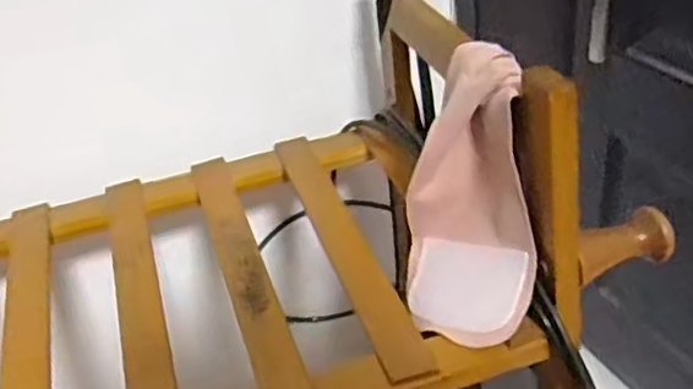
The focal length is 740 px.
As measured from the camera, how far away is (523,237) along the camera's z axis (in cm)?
31.3

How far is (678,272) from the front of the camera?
1598 mm

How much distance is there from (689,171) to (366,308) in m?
1.337

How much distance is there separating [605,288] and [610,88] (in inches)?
20.10

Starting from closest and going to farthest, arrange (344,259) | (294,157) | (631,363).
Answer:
1. (344,259)
2. (294,157)
3. (631,363)

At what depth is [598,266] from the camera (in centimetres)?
31.6

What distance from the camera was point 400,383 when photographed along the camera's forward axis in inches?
12.05

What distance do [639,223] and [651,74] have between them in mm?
1271

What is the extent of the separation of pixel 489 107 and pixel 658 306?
60.38 inches

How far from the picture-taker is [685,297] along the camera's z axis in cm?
160.5

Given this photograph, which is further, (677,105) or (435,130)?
(677,105)

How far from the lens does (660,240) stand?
31.4 centimetres

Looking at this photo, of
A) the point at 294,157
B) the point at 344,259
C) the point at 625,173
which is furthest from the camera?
the point at 625,173

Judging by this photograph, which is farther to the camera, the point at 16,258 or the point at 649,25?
the point at 649,25

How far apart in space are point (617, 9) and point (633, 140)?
27.9cm

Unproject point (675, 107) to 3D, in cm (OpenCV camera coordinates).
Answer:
(64.0, -17.0, 144.4)

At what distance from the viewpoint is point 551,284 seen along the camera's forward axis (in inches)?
12.20

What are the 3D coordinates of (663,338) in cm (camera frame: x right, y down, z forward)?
(71.5, 32.5, 167.6)

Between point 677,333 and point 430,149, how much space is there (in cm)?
152.9

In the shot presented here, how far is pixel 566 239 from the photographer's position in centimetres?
30.1

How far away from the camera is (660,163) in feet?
5.006

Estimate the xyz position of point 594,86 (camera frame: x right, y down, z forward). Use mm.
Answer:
(523, -229, 1565)

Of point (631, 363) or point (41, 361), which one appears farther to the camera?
point (631, 363)
